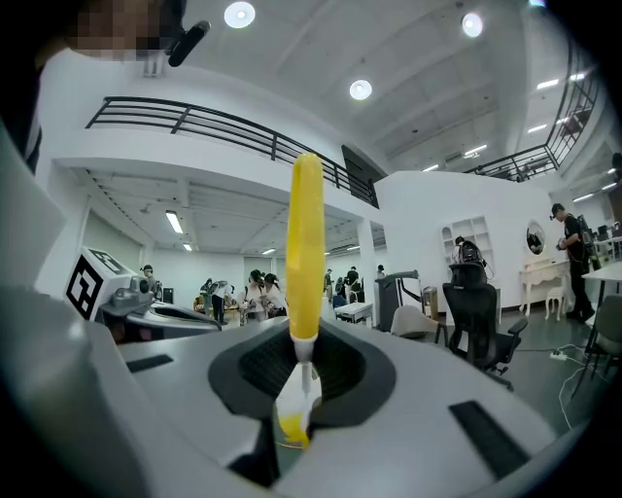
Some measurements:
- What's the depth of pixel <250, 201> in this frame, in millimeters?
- 2655 millimeters.
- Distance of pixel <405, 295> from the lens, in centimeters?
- Roughly 205.2 centimeters from the viewpoint.
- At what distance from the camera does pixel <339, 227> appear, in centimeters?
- 441.2 centimeters or so.
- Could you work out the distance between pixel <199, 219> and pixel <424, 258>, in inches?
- Around 208.9 inches, point to point.
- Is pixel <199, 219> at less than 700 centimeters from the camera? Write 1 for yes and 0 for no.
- 1
